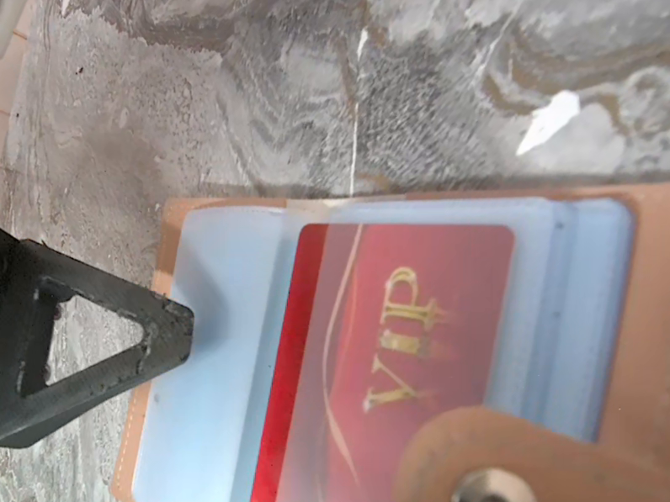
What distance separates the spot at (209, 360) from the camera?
around 16.3 cm

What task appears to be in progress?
Handling a card in a card holder.

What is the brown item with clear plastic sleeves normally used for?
It is normally used for storing and carrying cards.

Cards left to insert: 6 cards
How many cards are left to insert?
6 cards

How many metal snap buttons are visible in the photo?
One metal snap button is visible.

